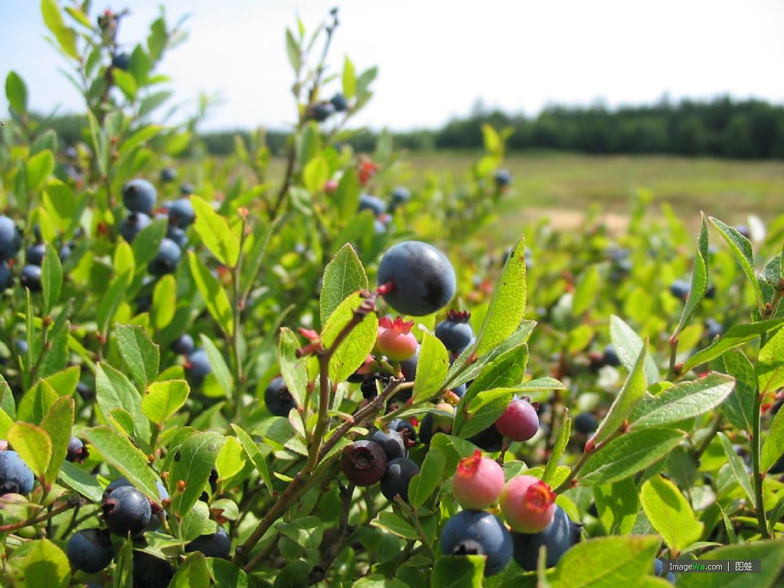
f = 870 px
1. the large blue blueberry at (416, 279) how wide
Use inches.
0.4 in.
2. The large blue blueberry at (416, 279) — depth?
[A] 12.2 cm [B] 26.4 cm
A
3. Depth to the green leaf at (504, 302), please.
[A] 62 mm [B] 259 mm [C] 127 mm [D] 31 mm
C
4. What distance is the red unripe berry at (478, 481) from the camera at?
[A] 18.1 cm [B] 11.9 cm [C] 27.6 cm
B
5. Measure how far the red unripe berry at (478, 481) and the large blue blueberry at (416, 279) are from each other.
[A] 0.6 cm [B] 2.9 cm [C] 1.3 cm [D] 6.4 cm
B
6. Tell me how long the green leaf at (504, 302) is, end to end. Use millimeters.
18 mm.
